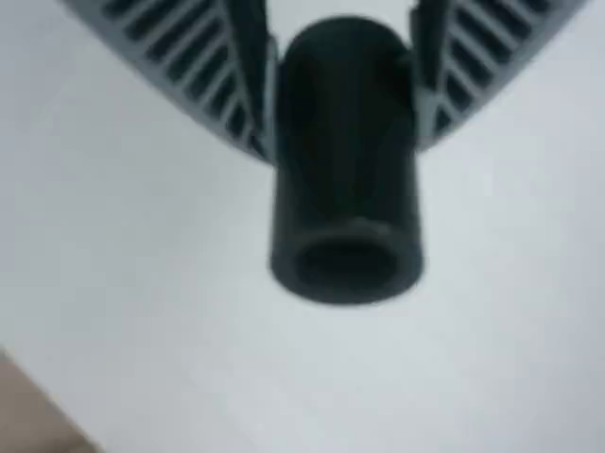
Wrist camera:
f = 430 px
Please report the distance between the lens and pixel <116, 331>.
about 0.226m
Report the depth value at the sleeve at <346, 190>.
about 0.058m
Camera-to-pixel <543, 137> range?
about 0.275m
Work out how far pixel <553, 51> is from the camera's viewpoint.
about 0.282m
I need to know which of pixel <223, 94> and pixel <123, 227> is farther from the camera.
pixel <123, 227>
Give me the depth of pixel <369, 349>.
about 0.240m
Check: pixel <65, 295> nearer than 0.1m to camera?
no
